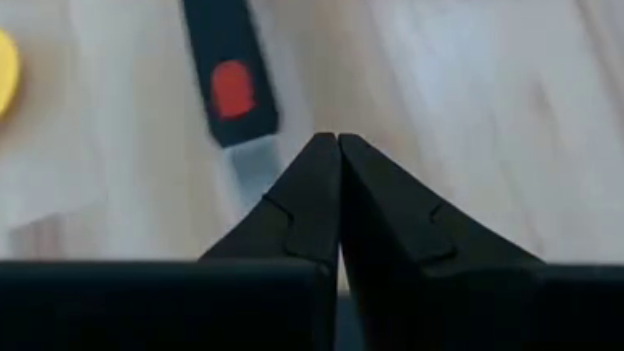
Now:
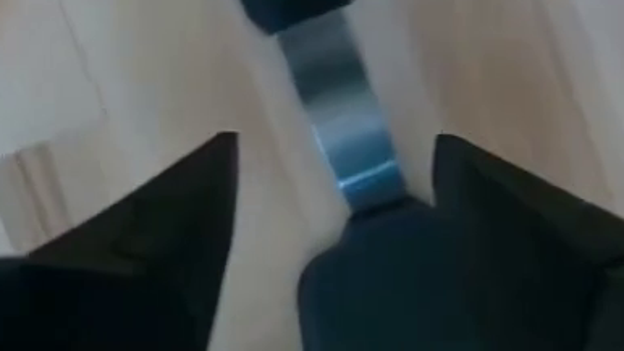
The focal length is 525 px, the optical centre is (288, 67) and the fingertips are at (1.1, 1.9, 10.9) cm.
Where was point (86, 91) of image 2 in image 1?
[95, 179]
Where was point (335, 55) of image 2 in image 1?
[266, 167]
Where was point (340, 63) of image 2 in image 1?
[268, 173]
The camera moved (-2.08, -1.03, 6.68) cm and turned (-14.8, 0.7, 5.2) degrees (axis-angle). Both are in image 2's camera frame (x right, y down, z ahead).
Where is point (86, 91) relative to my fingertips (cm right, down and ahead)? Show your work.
In image 1: (95, 179)
Lens distortion: small
Without the rotation = (95, 179) rotated by (14.8, -0.7, -5.2) degrees = (97, 59)
Shift in y = 59 - 91 = -32 px
Pixels from centre = 59 - 67 = -8 px
Depth = (focal length * move down - pixels from centre * move ahead) / shift = (525 * (-1.03) - (-8) * 6.68) / (-32) = (-540.75 - (-53.44)) / (-32) = -487.31 / (-32) = 15.2 cm
Right of the camera = (x - centre x) * depth / focal length = (86 - 288) * 15.2 / 525 = -5.8 cm
Down from the camera = (y - centre y) * depth / focal length = (91 - 67) * 15.2 / 525 = 0.7 cm
From the fingertips = (right, down, depth) - fingertips = (-5.8, 0.7, 15.2) - (1.1, 1.9, 10.9) = (-6.9, -1.2, 4.3) cm
Between the fingers? no
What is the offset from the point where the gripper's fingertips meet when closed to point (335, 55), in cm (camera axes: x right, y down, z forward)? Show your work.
In image 1: (266, 167)
Lens distortion: small
Without the rotation = (266, 167) rotated by (14.8, -0.7, -5.2) degrees = (263, 32)
Shift in x = 263 - 335 = -72 px
Pixels from centre = 263 - 288 = -25 px
Depth = (focal length * move right - pixels from centre * move ahead) / shift = (525 * (-2.08) - (-25) * 6.68) / (-72) = (-1092 - (-167)) / (-72) = -925 / (-72) = 12.8 cm
Right of the camera = (x - centre x) * depth / focal length = (335 - 288) * 12.8 / 525 = 1.1 cm
Down from the camera = (y - centre y) * depth / focal length = (55 - 67) * 12.8 / 525 = -0.3 cm
From the fingertips = (right, down, depth) - fingertips = (1.1, -0.3, 12.8) - (1.1, 1.9, 10.9) = (0.0, -2.2, 1.9) cm
Between the fingers? no
